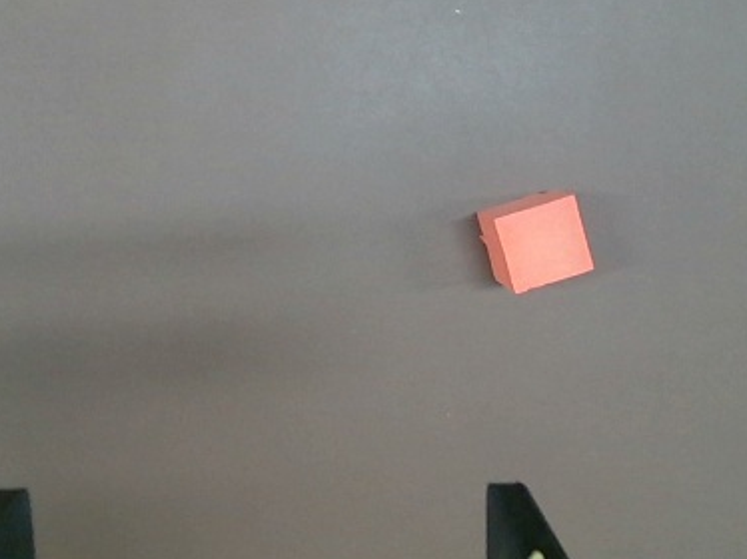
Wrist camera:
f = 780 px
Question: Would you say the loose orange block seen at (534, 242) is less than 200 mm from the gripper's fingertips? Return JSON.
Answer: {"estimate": false}

